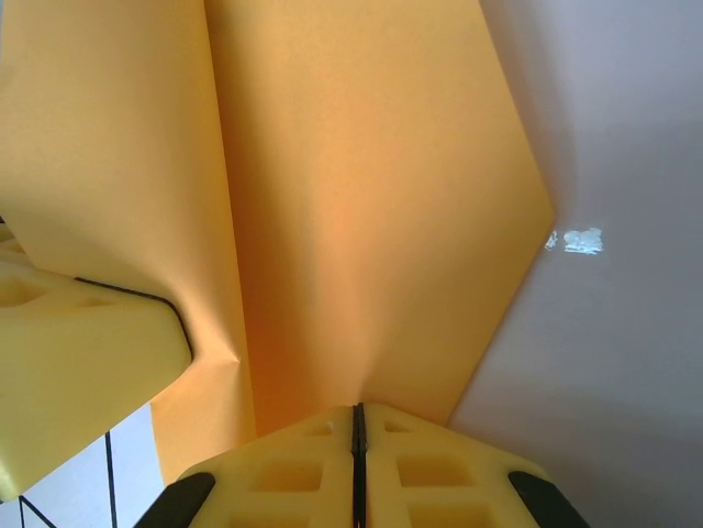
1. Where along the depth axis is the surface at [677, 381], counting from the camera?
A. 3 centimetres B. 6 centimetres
B
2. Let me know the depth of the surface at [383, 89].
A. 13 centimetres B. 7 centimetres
B
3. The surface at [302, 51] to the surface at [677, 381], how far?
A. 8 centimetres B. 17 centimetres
A
